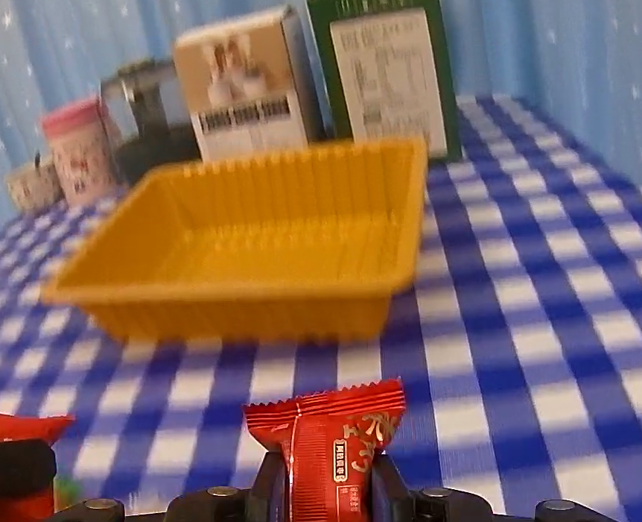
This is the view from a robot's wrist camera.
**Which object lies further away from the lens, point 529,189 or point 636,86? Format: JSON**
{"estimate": "point 636,86"}

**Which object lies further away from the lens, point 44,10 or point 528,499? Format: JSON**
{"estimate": "point 44,10"}

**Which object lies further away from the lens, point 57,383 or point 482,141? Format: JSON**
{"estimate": "point 482,141"}

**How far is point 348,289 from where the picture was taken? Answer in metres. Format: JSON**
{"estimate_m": 0.309}

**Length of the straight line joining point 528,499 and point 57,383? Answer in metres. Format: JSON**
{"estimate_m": 0.344}

